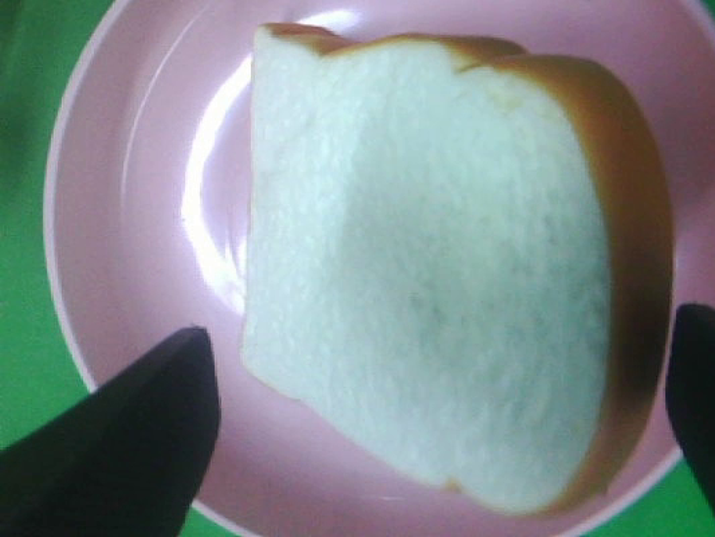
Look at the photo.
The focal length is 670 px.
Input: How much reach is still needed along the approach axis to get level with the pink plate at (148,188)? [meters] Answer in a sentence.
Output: The forward distance from the fingertips along the approach axis to the pink plate is 0.102 meters.
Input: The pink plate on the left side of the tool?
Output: yes
